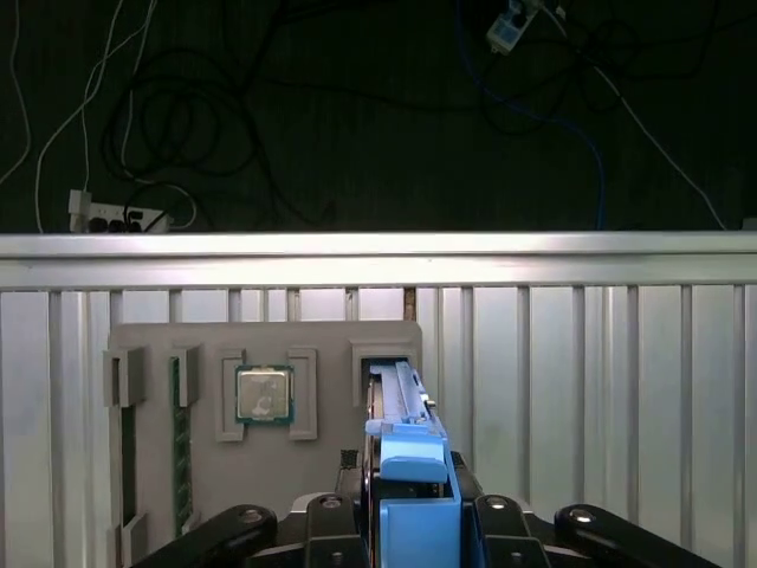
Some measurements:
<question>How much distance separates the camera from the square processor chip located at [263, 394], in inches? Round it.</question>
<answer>12 inches</answer>
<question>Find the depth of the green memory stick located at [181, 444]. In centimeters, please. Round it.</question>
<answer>30 centimeters</answer>
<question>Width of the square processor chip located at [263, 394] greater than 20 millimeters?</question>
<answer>yes</answer>
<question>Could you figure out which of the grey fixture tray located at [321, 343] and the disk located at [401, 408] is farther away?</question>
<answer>the grey fixture tray</answer>
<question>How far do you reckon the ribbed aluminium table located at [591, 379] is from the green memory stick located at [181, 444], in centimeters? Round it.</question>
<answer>28 centimeters</answer>
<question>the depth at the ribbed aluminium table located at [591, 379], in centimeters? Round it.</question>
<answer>33 centimeters</answer>
